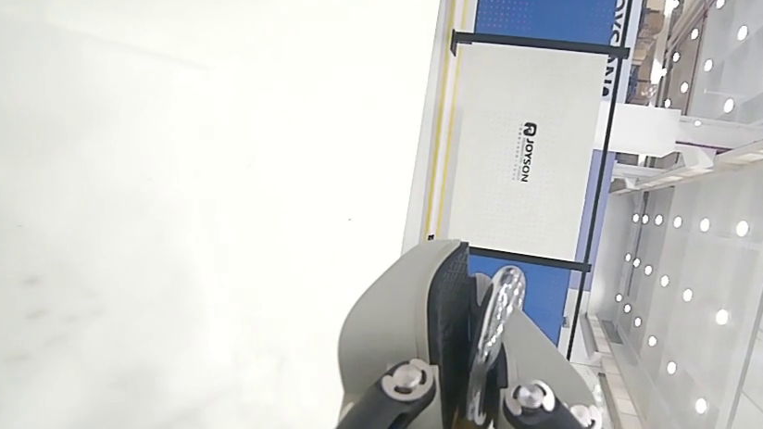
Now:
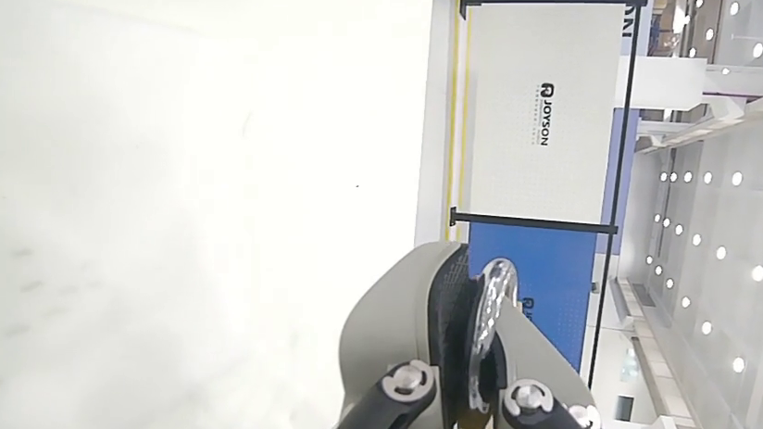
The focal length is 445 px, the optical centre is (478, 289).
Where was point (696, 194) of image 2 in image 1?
[666, 237]
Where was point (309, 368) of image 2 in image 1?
[289, 398]
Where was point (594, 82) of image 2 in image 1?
[574, 124]
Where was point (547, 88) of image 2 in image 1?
[530, 127]
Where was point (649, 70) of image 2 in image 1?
[627, 117]
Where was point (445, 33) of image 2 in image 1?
[436, 69]
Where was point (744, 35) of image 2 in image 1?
[716, 91]
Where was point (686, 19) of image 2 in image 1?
[663, 72]
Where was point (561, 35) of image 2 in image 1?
[546, 79]
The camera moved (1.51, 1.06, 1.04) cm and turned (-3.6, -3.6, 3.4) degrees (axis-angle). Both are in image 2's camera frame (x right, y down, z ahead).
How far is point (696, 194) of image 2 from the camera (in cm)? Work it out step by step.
In image 1: (666, 237)
Lens distortion: small
Without the rotation = (666, 237) rotated by (3.6, 3.6, -3.4) degrees = (698, 194)
Disparity in x = 698 - 696 = 2 px, too small to triangulate
Depth by eye ≈ 700.5 cm
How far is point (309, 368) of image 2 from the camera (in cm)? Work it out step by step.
In image 1: (289, 398)
Lens distortion: small
Without the rotation = (289, 398) rotated by (3.6, 3.6, -3.4) degrees = (329, 376)
Disparity in x = 329 - 309 = 20 px
Pixels from centre = 329 - 478 = -149 px
Depth = (focal length × move right - pixels from centre × move ahead) / disparity = (445 × 1.51 - (-149) × 1.04) / 20 = (671.95 - (-154.96)) / 20 = 826.91 / 20 = 41.3 cm
